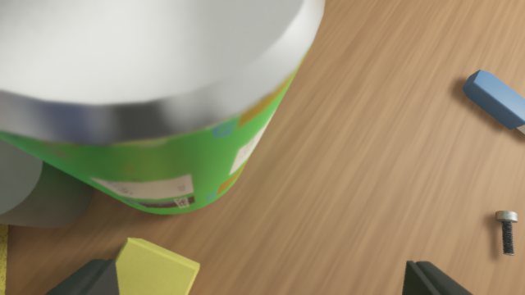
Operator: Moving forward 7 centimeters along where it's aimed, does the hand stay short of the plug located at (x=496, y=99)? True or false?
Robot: True.
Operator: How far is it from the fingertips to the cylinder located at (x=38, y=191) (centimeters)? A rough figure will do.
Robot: 8 centimeters.
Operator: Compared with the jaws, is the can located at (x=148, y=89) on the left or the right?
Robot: Left.
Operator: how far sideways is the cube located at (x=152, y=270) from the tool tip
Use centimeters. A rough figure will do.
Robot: Left 4 centimeters.
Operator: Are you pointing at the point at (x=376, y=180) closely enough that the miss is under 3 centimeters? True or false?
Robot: False.
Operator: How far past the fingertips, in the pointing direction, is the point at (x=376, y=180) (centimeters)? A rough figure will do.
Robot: 7 centimeters.
